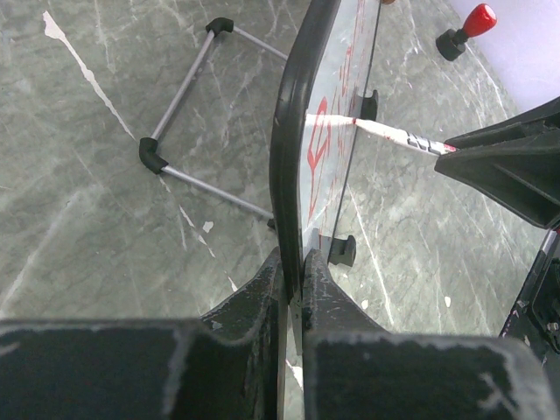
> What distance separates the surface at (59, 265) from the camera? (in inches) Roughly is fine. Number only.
8
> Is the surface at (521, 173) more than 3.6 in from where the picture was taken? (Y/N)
Y.
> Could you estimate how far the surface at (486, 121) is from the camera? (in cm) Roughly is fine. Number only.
53
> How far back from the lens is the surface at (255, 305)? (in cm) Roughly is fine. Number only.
9
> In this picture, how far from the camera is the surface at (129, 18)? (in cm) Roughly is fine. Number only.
29
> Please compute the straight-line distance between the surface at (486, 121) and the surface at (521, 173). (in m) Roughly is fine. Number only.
0.36
